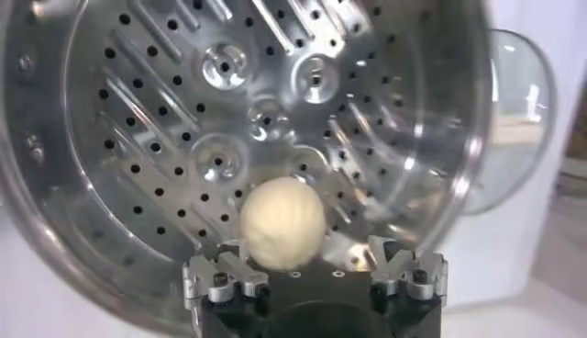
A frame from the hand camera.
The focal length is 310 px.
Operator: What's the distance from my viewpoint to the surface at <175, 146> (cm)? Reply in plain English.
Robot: Looking through the camera, the surface at <175, 146> is about 24 centimeters away.
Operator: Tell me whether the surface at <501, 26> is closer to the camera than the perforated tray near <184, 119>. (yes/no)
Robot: no
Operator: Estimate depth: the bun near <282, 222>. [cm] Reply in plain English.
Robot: From the viewpoint of this photo, the bun near <282, 222> is 21 centimeters away.
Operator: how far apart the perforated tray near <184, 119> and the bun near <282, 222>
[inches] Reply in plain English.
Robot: The segment joining the perforated tray near <184, 119> and the bun near <282, 222> has a length of 4 inches.
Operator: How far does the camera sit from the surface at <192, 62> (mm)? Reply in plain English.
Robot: The surface at <192, 62> is at a depth of 229 millimeters.
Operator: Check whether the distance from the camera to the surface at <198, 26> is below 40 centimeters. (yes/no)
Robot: yes
